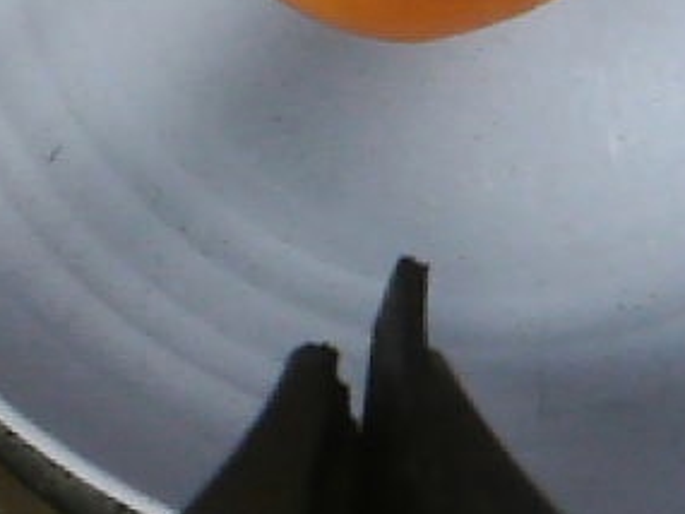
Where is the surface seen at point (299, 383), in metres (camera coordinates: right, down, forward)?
(-0.004, 0.012, 0.114)

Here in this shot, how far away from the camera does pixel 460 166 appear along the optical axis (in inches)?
7.52

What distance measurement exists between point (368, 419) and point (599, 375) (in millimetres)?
68

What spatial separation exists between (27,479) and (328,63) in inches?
3.27

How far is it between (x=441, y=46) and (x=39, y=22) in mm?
67

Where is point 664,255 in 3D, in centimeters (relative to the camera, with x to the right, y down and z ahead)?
(5.2, 0.0, 18.8)

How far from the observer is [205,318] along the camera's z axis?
190 millimetres

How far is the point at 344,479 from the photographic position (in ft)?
0.38

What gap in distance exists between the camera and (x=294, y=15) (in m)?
0.19

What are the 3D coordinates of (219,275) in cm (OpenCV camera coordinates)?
(-2.0, 0.3, 19.4)

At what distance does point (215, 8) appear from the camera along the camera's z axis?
193 millimetres

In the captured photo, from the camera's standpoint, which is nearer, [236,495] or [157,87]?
[236,495]

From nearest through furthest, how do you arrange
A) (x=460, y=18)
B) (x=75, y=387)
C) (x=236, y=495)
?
(x=236, y=495), (x=460, y=18), (x=75, y=387)

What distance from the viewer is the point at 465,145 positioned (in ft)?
0.63

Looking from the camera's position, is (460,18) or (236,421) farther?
(236,421)

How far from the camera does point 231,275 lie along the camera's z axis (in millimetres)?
195

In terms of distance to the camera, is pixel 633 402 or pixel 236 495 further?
pixel 633 402

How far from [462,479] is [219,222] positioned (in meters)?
0.11

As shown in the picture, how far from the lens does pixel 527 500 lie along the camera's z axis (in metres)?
0.09

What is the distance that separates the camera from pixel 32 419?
0.556ft

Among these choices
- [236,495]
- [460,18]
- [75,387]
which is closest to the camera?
[236,495]

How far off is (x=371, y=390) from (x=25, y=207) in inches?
3.15

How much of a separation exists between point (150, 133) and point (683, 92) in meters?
0.09
